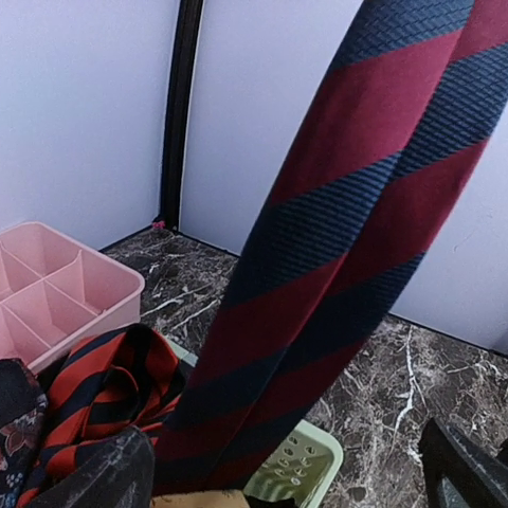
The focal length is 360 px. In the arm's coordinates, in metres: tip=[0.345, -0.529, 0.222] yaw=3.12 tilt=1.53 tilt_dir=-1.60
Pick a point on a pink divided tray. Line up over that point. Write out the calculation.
Pink divided tray: pixel (23, 295)
Spot straight below the gripper: below the picture
Error right in the picture ≈ -0.254 m
Error up in the picture ≈ 0.202 m
Picture right, in the arm's axes = (cos(yaw), sin(yaw)) = (cos(3.12), sin(3.12)) = (-1.000, 0.022)
Picture up, in the arm's axes = (-sin(yaw), cos(yaw)) = (-0.022, -1.000)
Move = error right * picture right + error up * picture up = -0.254 * (-1.000, 0.022) + 0.202 * (-0.022, -1.000) = (0.250, -0.208) m
Goal = tip + move = (0.345, -0.529) + (0.250, -0.208) = (0.595, -0.737) m
Length of the move = sqrt(0.250^2 + (-0.208)^2) = 0.325 m
Lined up to begin with (within 0.02 m)? 0.325 >= 0.02, so no
